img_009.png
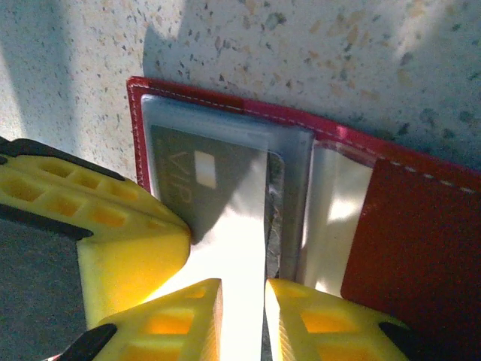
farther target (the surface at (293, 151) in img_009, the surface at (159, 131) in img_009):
the surface at (159, 131) in img_009
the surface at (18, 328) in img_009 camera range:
79 millimeters
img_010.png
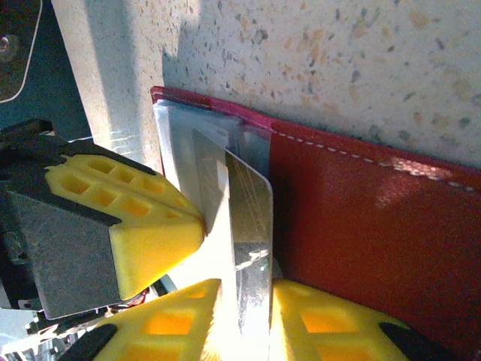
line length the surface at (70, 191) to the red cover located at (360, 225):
97 millimeters
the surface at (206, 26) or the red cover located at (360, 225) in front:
the red cover located at (360, 225)
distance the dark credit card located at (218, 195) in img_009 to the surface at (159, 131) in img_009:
32 millimeters
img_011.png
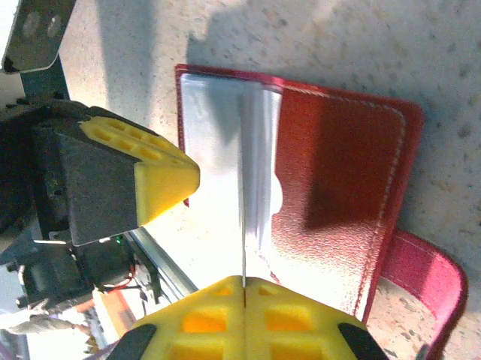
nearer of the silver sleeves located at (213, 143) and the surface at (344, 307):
the surface at (344, 307)
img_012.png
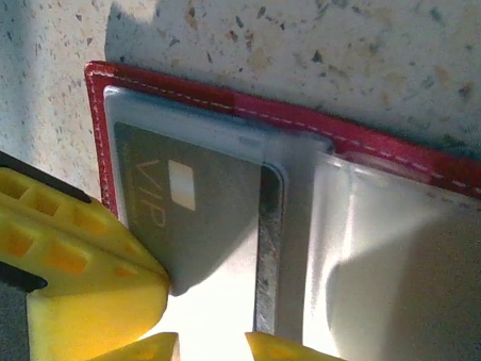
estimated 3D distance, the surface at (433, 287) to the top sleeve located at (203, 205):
50 millimeters
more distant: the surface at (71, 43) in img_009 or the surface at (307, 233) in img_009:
the surface at (71, 43) in img_009
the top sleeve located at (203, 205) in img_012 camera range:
97 millimeters
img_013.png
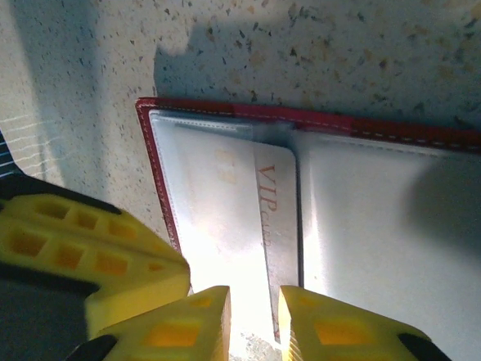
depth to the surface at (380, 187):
77 millimeters
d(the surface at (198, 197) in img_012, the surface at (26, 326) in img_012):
46 millimeters
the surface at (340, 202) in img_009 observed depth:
73 millimeters
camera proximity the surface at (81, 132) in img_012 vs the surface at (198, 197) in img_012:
the surface at (198, 197) in img_012
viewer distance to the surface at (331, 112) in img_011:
105 millimeters
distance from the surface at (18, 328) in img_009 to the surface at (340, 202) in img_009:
93 millimeters
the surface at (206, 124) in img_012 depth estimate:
89 millimeters
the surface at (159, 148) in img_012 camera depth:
100 millimeters
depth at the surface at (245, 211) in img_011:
164 millimeters
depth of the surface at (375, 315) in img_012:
81 millimeters
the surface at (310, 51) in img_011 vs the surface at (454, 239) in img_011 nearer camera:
the surface at (454, 239) in img_011
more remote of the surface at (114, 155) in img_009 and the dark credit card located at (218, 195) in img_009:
the surface at (114, 155) in img_009
